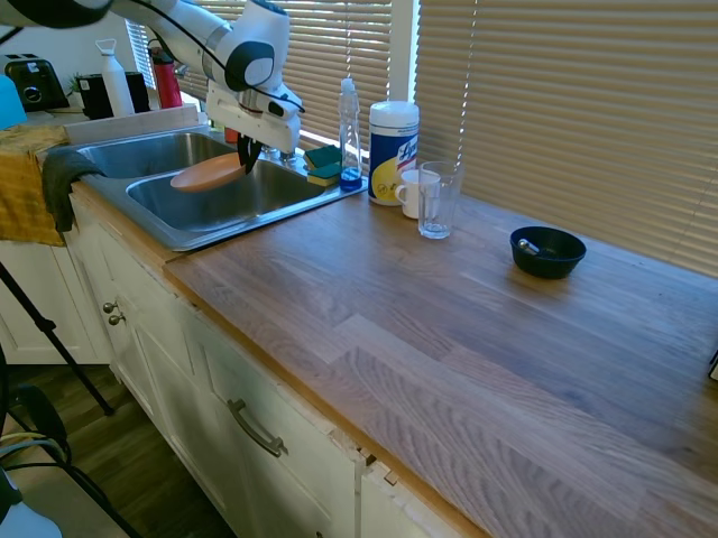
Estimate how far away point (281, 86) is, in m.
0.845
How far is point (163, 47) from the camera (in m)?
0.734
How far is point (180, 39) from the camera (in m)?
0.711
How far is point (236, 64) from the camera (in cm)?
69.9
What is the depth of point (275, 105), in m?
0.830
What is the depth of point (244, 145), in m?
0.937
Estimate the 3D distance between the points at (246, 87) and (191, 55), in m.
0.097
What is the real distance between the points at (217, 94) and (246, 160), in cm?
14.4
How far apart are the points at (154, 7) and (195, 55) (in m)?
0.218
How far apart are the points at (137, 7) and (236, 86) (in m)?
0.238
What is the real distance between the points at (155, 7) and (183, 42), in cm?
22.4
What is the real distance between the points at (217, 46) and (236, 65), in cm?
4.0
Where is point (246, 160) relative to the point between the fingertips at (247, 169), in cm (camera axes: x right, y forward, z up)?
0.4, -2.5, 1.4
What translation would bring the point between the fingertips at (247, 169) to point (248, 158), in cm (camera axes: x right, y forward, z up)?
1.1, -3.4, 1.7
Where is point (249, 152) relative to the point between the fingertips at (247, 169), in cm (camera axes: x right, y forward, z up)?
1.6, -4.4, 2.6
